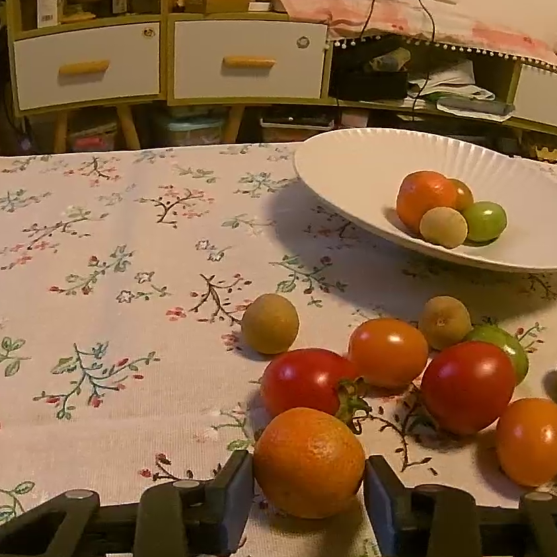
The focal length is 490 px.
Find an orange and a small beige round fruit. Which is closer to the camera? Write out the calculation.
Orange: at (309, 460), depth ≈ 14.5 cm
Small beige round fruit: at (269, 320), depth ≈ 21.3 cm
Compare the depths: 14.5 < 21.3
Closer: orange
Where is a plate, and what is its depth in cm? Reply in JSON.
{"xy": [353, 168], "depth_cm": 33.6}
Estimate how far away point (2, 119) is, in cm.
103.9
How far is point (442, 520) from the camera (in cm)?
8.7
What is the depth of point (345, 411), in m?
0.176
